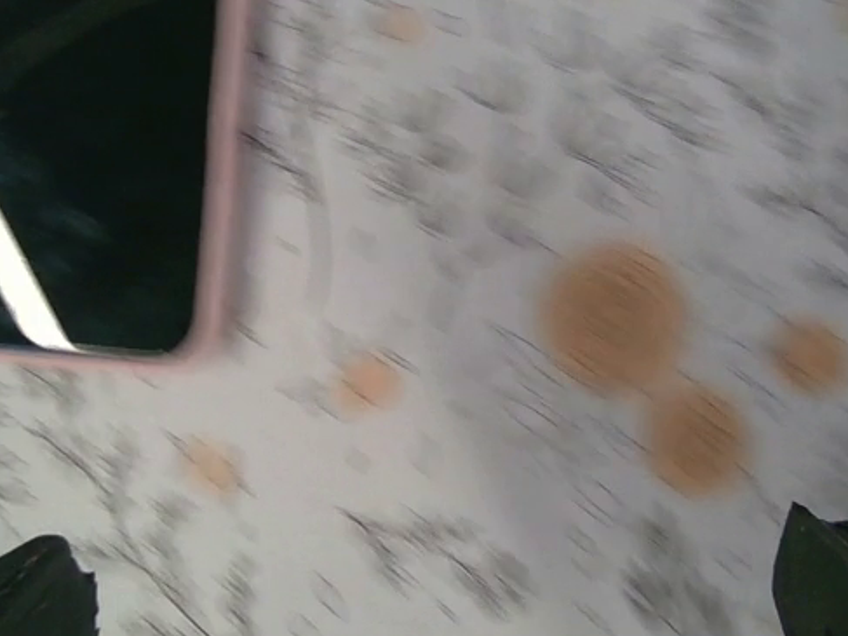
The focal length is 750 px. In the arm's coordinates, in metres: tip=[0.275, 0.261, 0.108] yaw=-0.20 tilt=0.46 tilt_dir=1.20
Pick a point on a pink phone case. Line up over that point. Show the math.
Pink phone case: at (213, 225)
Going straight down, the gripper lands at: (423, 439)
Offset right in the image ≈ -0.051 m
Offset up in the image ≈ 0.054 m
Image right, in the arm's axes = (cos(yaw), sin(yaw)) = (cos(-0.20), sin(-0.20)) = (0.980, -0.199)
Image up, in the arm's axes = (-sin(yaw), cos(yaw)) = (0.199, 0.980)
Move = offset right × image right + offset up × image up = -0.051 × (0.980, -0.199) + 0.054 × (0.199, 0.980) = (-0.039, 0.063) m
New position = tip + move = (0.275, 0.261) + (-0.039, 0.063) = (0.236, 0.324) m
Distance to move = √((-0.039)² + 0.063²) = 0.074 m
Lined up before moving (within 0.02 m)? 0.074 ≥ 0.02, so no
